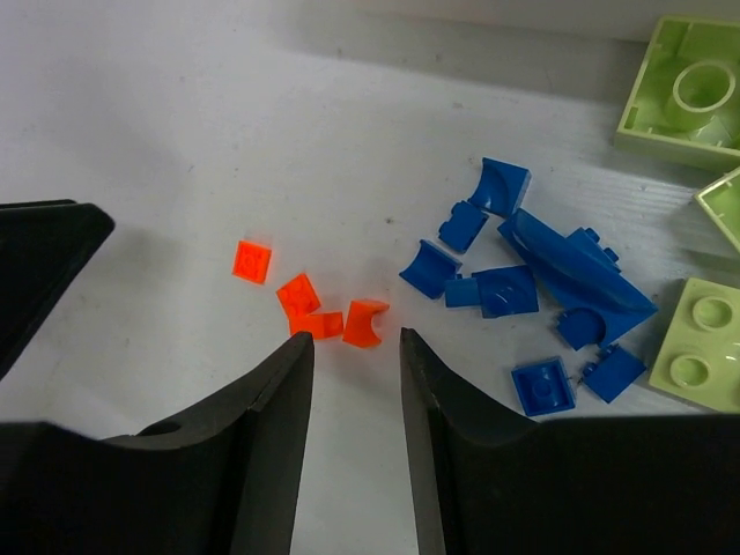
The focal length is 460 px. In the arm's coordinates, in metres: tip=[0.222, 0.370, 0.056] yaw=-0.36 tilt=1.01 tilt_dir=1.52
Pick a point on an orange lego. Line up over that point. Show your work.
Orange lego: pixel (361, 335)
Where the gripper would land: (394, 334)
Gap right in the picture ≈ -0.012 m
Gap up in the picture ≈ 0.000 m
Picture right, in the arm's axes = (cos(yaw), sin(yaw)) = (cos(-0.36), sin(-0.36)) = (0.936, -0.352)
Picture up, in the arm's axes = (-sin(yaw), cos(yaw)) = (0.352, 0.936)
Move = gap right · picture right + gap up · picture up = -0.012 · (0.936, -0.352) + 0.000 · (0.352, 0.936) = (-0.011, 0.004) m
Goal = tip + move = (0.222, 0.370) + (-0.011, 0.004) = (0.211, 0.374) m
Length of the move = √((-0.011)² + 0.004²) = 0.012 m
Already lined up (within 0.02 m)? 0.012 < 0.02, so yes
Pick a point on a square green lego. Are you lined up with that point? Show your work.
Square green lego: pixel (697, 364)
Where the gripper would land: (394, 334)
Gap right in the picture ≈ 0.094 m
Gap up in the picture ≈ -0.005 m
Picture right, in the arm's axes = (cos(yaw), sin(yaw)) = (cos(-0.36), sin(-0.36)) = (0.936, -0.352)
Picture up, in the arm's axes = (-sin(yaw), cos(yaw)) = (0.352, 0.936)
Move = gap right · picture right + gap up · picture up = 0.094 · (0.936, -0.352) + (-0.005) · (0.352, 0.936) = (0.086, -0.038) m
Goal = tip + move = (0.222, 0.370) + (0.086, -0.038) = (0.308, 0.332) m
Length of the move = √(0.086² + (-0.038)²) = 0.094 m
Lined up (within 0.02 m)? 0.094 ≥ 0.02, so no
